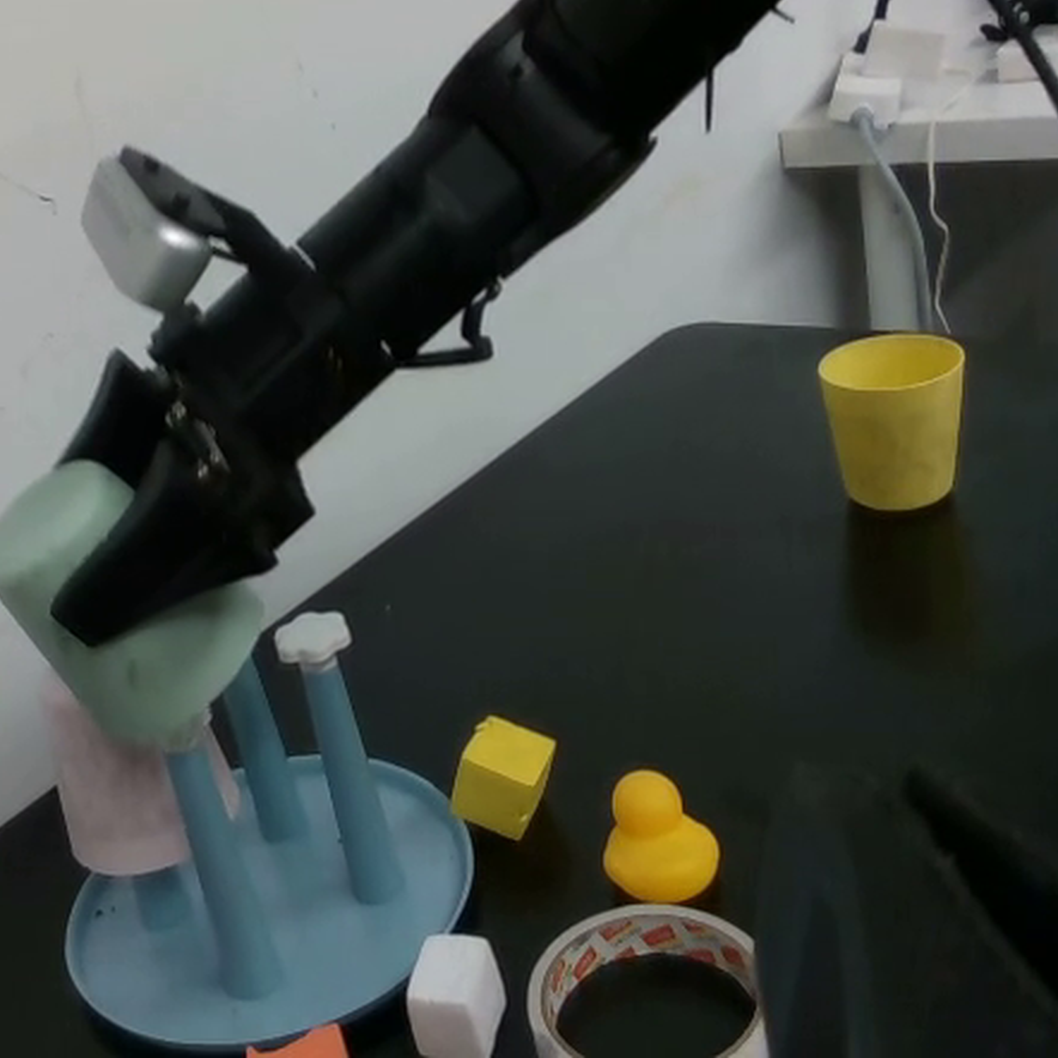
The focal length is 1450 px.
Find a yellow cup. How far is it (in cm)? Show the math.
Location: (889, 386)
Edge pixels: (891, 336), (891, 511)
Size in pixels = 511 − 336 = 175 px
Real size ≈ 10.9 cm
Distance = focal length × real size / size in pixels = 1450 × 10.9 / 175 = 90.3 cm
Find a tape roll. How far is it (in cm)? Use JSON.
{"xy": [630, 932], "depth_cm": 56.4}
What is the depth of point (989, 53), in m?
1.347
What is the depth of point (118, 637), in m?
0.491
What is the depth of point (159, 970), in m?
0.627
